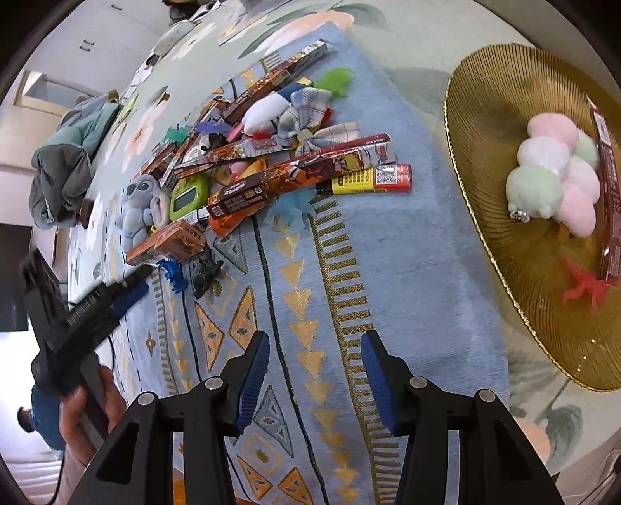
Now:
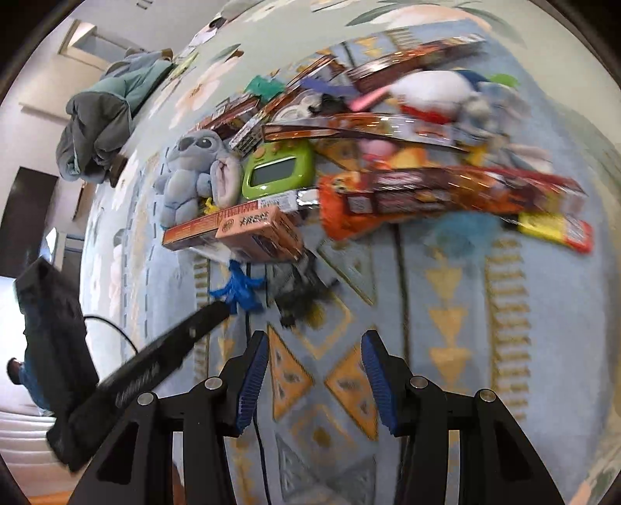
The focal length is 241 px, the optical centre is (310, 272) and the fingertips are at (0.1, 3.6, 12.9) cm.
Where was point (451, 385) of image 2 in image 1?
[300, 318]
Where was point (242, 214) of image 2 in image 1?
[167, 230]
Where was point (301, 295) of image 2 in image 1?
[206, 276]
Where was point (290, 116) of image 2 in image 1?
[194, 155]
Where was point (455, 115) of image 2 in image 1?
[274, 128]
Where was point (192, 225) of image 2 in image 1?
[142, 245]
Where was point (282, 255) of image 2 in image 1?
[192, 250]
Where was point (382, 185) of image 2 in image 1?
[225, 195]
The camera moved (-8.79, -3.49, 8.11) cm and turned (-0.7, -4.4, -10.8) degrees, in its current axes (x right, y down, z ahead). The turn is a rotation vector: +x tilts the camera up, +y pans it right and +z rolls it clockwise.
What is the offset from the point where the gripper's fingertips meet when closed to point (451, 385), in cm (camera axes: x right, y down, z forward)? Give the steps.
Match in image 1: (300, 318)
Lens distortion: too large to triangulate
Depth by eye ≈ 12.3 cm
Right of the camera ≈ 9.1 cm
Down from the camera ≈ 7.3 cm
From the fingertips = (right, down, depth) − fingertips = (9.1, 7.3, 12.3) − (0.1, 3.6, 12.9) = (9.0, 3.7, -0.6) cm
Between the fingers? no
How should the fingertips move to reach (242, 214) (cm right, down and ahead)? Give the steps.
Match in image 1: (167, 230)
Lens distortion: too large to triangulate
Depth by eye ≈ 17.5 cm
Right of the camera ≈ -5.2 cm
Down from the camera ≈ -4.4 cm
From the fingertips = (right, down, depth) − fingertips = (-5.2, -4.4, 17.5) − (0.1, 3.6, 12.9) = (-5.3, -8.0, 4.6) cm
Between the fingers? no
